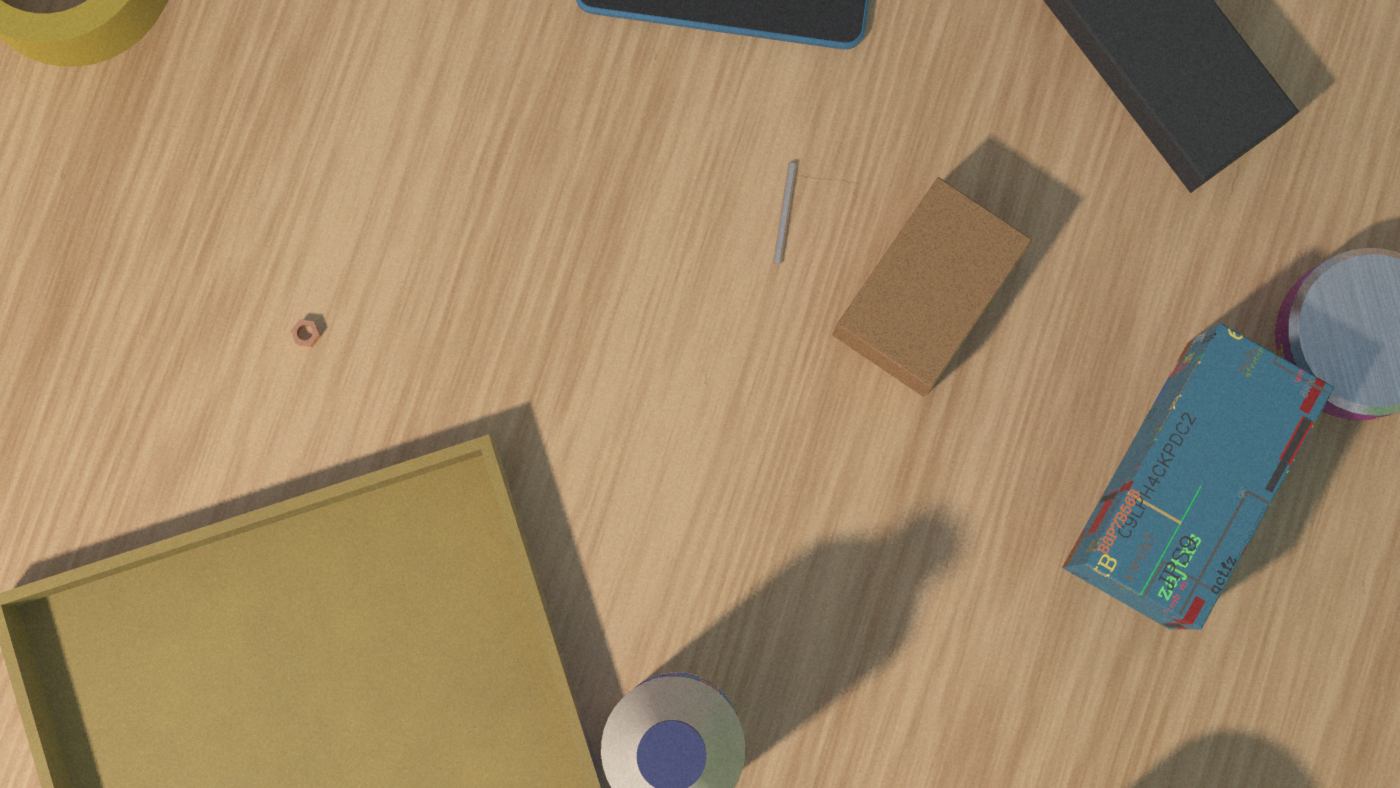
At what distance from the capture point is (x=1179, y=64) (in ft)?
3.643

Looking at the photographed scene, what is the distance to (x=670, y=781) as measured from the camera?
0.933 meters

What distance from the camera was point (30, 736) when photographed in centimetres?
107.6

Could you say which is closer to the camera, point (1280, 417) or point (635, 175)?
point (1280, 417)

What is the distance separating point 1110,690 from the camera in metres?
1.109

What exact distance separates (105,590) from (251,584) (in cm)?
7.4

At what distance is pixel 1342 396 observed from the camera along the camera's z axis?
1089 mm

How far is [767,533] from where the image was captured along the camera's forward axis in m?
1.118

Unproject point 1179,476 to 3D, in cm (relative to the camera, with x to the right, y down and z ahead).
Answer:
(23.0, 4.0, 104.7)

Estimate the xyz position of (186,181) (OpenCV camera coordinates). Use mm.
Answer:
(-267, -111, 1138)

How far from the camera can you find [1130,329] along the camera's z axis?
1129mm

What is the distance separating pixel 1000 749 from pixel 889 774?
58 millimetres

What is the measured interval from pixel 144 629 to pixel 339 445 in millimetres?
135

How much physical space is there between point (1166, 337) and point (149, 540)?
533 millimetres

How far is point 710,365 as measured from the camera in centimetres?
112.7

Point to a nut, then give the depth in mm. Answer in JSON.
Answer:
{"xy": [299, 327], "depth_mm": 1124}

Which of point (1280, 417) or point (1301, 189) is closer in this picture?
point (1280, 417)
